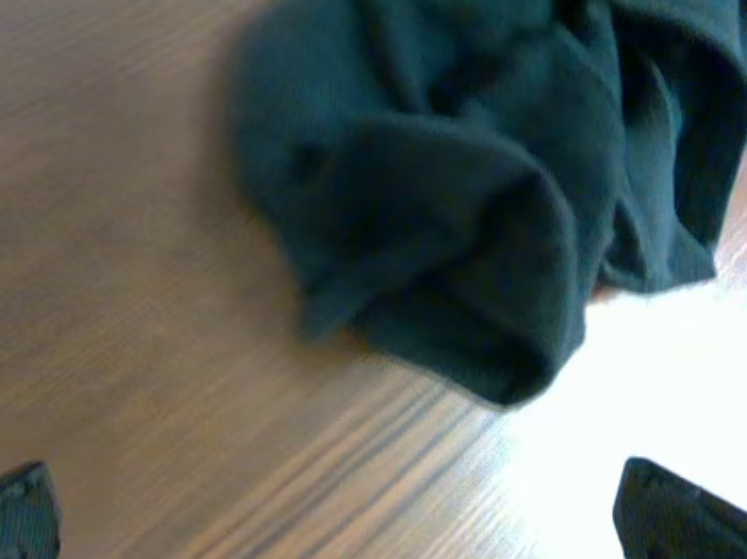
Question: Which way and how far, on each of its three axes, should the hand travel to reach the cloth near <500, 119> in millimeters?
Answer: 61 to the right, 34 up, 154 forward

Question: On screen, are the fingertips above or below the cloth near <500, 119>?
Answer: below

